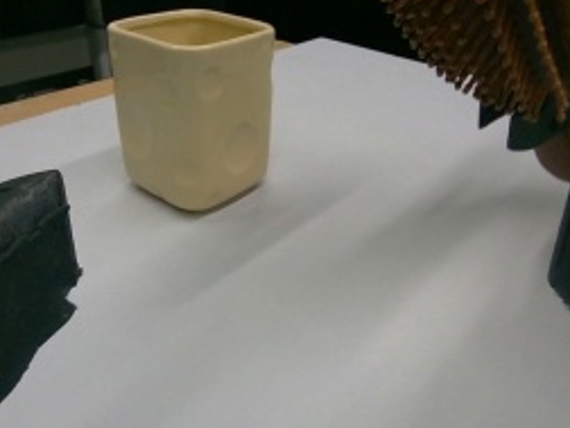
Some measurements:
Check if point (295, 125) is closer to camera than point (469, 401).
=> no
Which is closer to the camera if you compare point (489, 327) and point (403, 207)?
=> point (489, 327)
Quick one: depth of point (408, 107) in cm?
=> 51.0 cm
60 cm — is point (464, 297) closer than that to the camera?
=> yes
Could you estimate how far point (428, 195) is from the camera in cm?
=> 36.4 cm
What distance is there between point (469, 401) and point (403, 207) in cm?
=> 15.7 cm
